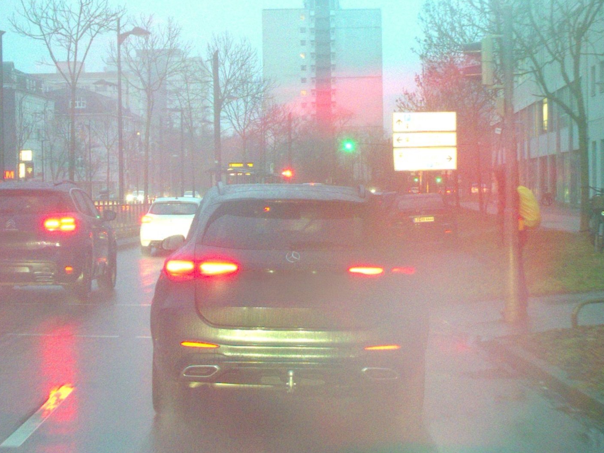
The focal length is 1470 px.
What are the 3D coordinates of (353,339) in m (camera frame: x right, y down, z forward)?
(0.32, 0.68, 8.97)

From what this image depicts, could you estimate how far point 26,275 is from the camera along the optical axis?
752 inches

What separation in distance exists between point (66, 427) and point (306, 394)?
4.79ft

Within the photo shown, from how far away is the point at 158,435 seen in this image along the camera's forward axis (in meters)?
9.04

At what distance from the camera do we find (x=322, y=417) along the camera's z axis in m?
8.91

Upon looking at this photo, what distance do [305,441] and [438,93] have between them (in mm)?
55468

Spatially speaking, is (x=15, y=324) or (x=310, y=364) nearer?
(x=310, y=364)

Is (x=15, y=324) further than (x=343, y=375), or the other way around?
(x=15, y=324)

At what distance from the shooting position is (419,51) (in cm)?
6341

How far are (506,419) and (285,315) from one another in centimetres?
148

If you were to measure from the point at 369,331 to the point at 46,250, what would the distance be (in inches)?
433

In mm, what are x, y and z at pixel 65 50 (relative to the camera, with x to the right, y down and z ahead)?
(-6448, -4777, 40191)

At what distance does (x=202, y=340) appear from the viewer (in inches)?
353

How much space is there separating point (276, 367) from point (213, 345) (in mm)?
408

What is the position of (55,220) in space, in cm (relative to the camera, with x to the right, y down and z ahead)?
(-321, -8, 1922)

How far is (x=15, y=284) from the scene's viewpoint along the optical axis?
19152mm

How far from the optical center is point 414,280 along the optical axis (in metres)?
9.08

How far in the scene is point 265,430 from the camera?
352 inches

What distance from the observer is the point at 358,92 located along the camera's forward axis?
63800mm

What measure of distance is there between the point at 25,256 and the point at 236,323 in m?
10.7
